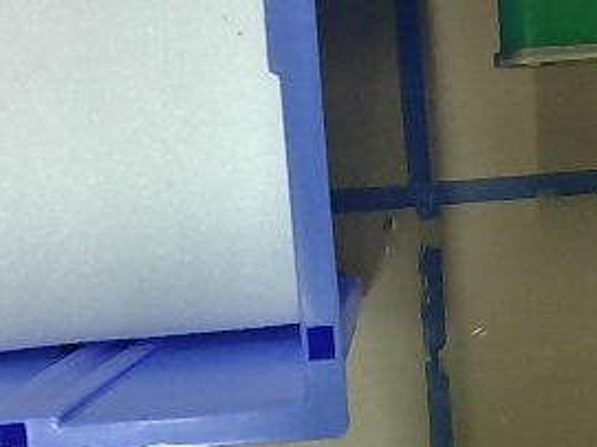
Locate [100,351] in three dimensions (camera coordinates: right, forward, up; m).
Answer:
(-0.078, 0.414, -0.051)

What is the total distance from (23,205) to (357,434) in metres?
0.166

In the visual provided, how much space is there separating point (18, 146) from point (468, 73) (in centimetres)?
18.1

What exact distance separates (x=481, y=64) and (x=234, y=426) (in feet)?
0.649

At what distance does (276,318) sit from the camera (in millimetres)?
406

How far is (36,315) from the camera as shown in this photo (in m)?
0.415

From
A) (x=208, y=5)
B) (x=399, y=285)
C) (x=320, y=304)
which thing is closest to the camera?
(x=320, y=304)

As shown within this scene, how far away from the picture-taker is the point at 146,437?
0.309 meters

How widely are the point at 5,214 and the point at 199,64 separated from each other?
0.096 metres

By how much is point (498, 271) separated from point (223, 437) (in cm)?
16.8

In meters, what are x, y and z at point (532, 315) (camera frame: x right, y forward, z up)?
(0.100, 0.428, -0.039)

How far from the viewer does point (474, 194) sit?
42.8cm

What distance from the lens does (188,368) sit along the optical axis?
0.372m

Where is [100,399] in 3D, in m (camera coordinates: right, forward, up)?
(-0.064, 0.340, -0.058)

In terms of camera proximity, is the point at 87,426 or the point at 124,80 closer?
the point at 87,426

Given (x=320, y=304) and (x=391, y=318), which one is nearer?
(x=320, y=304)

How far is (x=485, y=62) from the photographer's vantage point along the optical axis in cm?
42.4

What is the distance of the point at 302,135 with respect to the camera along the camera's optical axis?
0.984 ft

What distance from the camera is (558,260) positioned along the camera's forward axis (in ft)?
1.396

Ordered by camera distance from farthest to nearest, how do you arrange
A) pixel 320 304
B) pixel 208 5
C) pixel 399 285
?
1. pixel 399 285
2. pixel 208 5
3. pixel 320 304

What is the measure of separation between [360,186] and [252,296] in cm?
6.8

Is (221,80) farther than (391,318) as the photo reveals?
No

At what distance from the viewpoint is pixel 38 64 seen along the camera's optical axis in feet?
1.351
